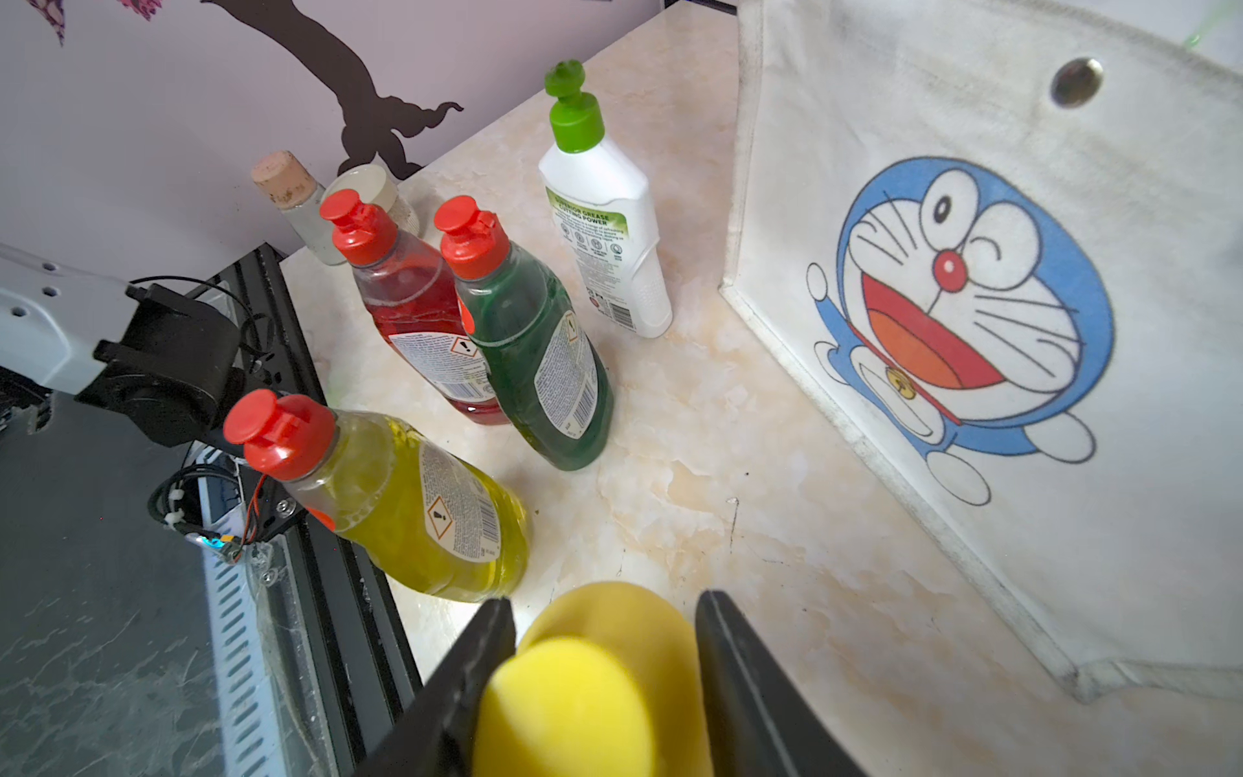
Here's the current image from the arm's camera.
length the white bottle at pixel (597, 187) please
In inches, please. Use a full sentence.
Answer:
Tip to tip, the white bottle at pixel (597, 187) measures about 7.7 inches.
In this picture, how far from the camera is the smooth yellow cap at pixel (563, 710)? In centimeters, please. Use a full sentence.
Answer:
Measured from the camera, the smooth yellow cap at pixel (563, 710) is 6.7 centimeters away.
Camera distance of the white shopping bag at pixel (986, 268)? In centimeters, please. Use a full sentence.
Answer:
The z-distance from the camera to the white shopping bag at pixel (986, 268) is 16.4 centimeters.
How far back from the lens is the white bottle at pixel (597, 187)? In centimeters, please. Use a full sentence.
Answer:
Along the camera's viewing axis, the white bottle at pixel (597, 187) is 27.2 centimeters out.
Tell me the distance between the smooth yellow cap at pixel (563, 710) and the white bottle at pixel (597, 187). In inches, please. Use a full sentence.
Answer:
The segment joining the smooth yellow cap at pixel (563, 710) and the white bottle at pixel (597, 187) has a length of 10.2 inches.
